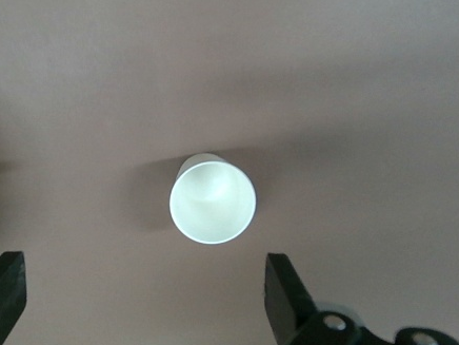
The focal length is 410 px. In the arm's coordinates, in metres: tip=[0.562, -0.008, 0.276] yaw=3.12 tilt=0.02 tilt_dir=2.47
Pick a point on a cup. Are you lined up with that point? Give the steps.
Cup: at (213, 197)
Where the gripper would land: (157, 152)
Error right in the image ≈ 0.059 m
Error up in the image ≈ -0.050 m
Image right, in the arm's axes = (cos(yaw), sin(yaw)) = (cos(3.12), sin(3.12)) = (-1.000, 0.022)
Image up, in the arm's axes = (-sin(yaw), cos(yaw)) = (-0.022, -1.000)
Move = error right × image right + error up × image up = 0.059 × (-1.000, 0.022) + (-0.050) × (-0.022, -1.000) = (-0.058, 0.051) m
Target = tip + move = (0.562, -0.008) + (-0.058, 0.051) = (0.504, 0.043) m
Distance to move = √((-0.058)² + 0.051²) = 0.077 m
Lined up (within 0.02 m)? 0.077 ≥ 0.02, so no
